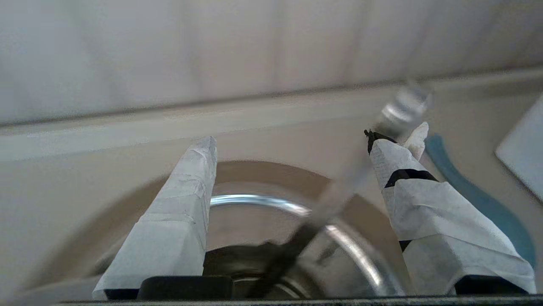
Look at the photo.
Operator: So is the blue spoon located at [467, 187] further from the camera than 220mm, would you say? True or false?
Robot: True.
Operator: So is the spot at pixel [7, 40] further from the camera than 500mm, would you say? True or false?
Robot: False.
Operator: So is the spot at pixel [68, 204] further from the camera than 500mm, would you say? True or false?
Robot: False.
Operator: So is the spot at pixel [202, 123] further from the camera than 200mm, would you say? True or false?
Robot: True.
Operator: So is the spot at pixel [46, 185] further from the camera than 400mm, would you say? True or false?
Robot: False.
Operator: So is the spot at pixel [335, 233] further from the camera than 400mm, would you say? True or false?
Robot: False.
